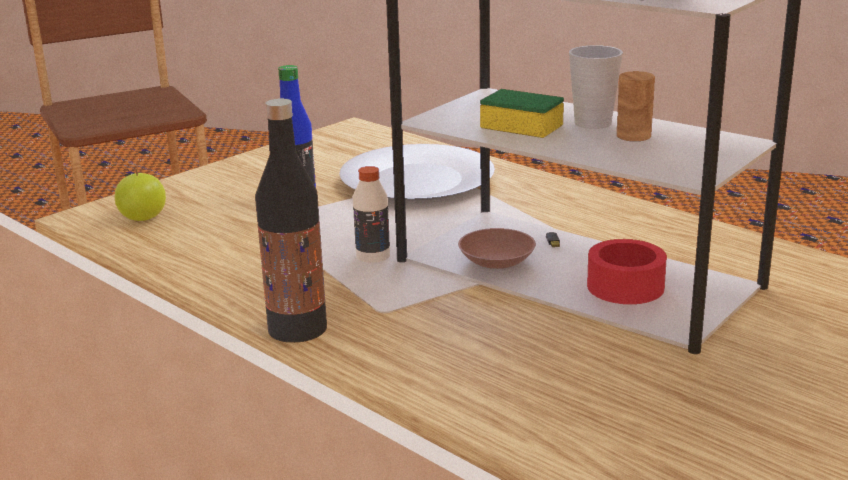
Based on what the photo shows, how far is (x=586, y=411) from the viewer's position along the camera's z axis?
3.937 ft

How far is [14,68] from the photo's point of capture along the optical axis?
4.89 m

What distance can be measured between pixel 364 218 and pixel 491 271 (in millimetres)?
195

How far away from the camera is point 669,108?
406.5 centimetres

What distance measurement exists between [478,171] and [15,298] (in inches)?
30.53

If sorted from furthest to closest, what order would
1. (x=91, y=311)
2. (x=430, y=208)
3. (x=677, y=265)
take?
(x=430, y=208) → (x=677, y=265) → (x=91, y=311)

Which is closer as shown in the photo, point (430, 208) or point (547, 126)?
point (547, 126)

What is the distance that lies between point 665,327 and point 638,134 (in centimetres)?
24.7

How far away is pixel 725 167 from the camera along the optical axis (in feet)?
4.25

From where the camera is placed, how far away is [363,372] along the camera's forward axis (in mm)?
1289

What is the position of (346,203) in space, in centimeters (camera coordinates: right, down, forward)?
(-12.7, -6.0, 177.3)

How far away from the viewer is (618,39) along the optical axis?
13.189 ft

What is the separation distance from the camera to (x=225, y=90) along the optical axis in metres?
4.61

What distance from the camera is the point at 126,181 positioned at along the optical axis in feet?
5.59

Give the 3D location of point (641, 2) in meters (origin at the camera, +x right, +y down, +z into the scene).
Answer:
(0.243, -0.265, 1.209)

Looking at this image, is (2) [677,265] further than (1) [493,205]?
No

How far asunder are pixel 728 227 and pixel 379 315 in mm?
582
